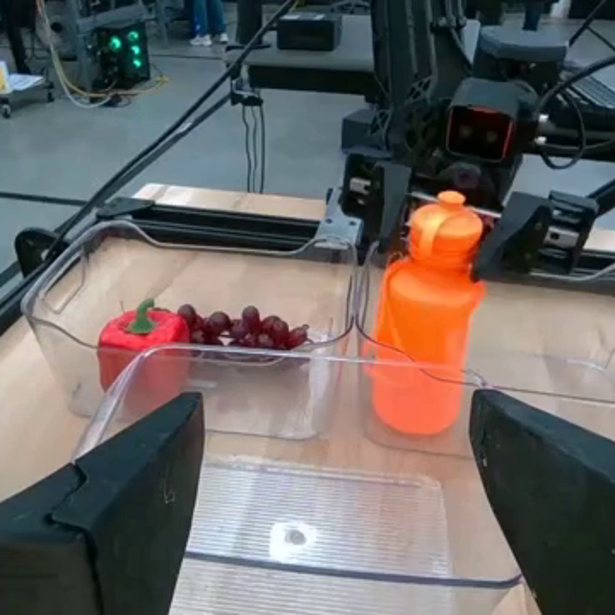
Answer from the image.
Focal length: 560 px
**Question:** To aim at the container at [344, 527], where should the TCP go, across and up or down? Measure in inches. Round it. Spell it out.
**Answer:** One inch to the right and nine inches down.

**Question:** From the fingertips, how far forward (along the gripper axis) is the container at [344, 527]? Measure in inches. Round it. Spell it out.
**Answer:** Nine inches.

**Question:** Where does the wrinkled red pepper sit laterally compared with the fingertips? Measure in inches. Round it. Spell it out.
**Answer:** Five inches to the left.

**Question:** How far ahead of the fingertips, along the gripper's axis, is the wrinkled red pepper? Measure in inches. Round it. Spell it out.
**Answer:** Twelve inches.

